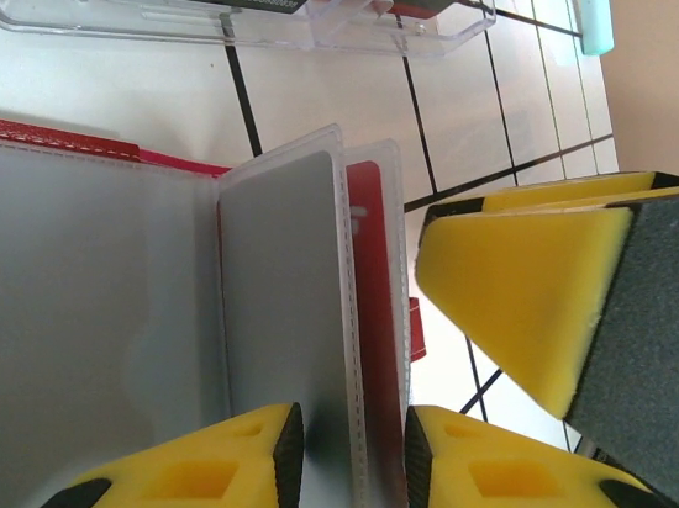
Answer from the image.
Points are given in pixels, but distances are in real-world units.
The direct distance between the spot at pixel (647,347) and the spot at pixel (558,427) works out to 29 centimeters.
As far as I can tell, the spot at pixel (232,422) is 8 centimeters from the camera.
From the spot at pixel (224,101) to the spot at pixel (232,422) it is 10 centimeters.
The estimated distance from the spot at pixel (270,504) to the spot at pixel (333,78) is 15 centimeters.
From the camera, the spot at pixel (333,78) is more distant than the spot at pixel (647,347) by 12 centimeters.
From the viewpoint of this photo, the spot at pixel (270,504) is 7 centimeters away.
